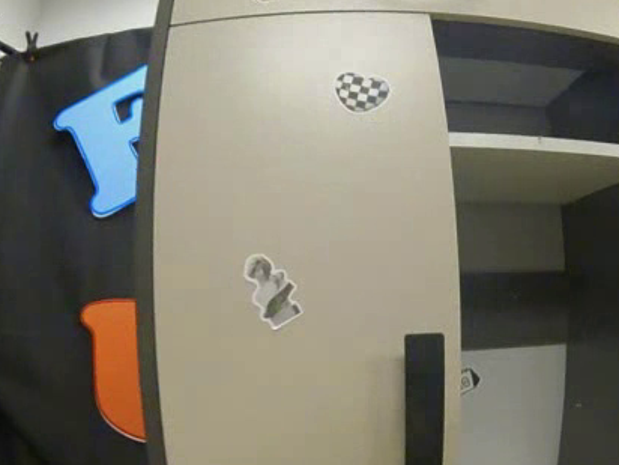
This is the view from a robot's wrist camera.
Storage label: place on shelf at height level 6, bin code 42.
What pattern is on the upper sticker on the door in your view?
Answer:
It has a black and white checkered pattern.
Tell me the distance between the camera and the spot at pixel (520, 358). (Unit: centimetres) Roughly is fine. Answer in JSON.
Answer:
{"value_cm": 62}
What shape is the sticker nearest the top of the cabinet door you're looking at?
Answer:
It is shaped like a heart.
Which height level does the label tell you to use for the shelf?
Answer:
The label says height level 6.
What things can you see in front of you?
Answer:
I can see a beige cabinet with a dark handle, stickers, open shelving, and a black cloth with blue and orange shapes on it.
